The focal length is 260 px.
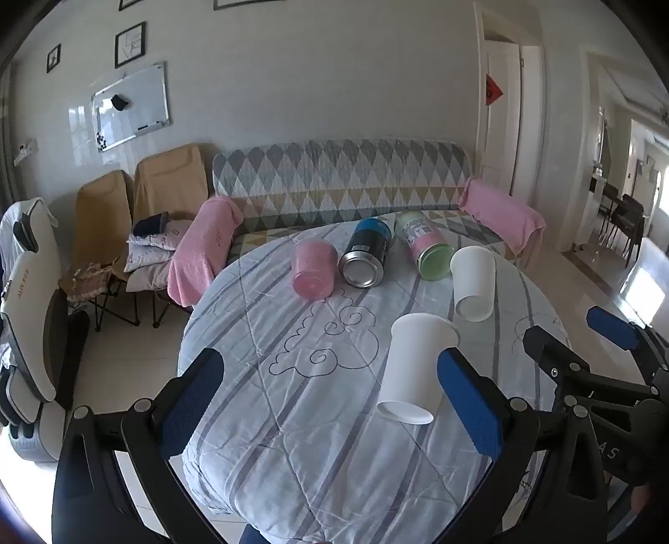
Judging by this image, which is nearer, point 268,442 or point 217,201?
point 268,442

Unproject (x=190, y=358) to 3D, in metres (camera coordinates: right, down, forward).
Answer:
(-0.168, 0.100, 0.268)

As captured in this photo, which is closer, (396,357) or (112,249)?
(396,357)

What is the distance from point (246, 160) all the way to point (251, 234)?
0.401 m

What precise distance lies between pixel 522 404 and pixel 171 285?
0.967 metres

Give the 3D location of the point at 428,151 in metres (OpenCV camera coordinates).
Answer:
(0.608, -0.757, 1.355)

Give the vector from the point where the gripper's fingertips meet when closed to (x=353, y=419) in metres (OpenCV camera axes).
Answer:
(0.023, 0.095, 0.078)

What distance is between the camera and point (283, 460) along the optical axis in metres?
0.175

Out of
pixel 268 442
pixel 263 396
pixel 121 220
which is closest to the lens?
pixel 268 442

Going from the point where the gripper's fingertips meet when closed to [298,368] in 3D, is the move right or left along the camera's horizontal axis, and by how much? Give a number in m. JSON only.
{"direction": "left", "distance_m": 0.032}

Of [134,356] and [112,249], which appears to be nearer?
[134,356]

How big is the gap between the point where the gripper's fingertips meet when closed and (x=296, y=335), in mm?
173

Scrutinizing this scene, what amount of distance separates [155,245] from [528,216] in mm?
1877

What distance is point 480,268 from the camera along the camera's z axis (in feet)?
0.954

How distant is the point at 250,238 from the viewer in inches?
48.65

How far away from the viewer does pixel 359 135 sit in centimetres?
136.5

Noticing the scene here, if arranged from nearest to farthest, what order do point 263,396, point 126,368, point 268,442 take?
point 268,442 < point 263,396 < point 126,368

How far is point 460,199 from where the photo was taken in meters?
1.443

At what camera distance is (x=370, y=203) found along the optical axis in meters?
1.370

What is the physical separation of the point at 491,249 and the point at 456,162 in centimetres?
66.3

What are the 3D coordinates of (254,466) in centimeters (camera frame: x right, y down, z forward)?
(-6.3, 16.2, 16.9)

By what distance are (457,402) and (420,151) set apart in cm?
157.0

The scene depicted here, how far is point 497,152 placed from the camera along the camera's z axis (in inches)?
79.83

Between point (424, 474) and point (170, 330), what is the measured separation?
4.775 feet

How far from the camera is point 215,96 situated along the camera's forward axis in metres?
1.071

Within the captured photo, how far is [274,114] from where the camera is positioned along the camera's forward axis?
1.209m

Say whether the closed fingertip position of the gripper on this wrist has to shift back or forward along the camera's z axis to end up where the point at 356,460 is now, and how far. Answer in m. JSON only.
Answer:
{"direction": "forward", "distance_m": 0.043}
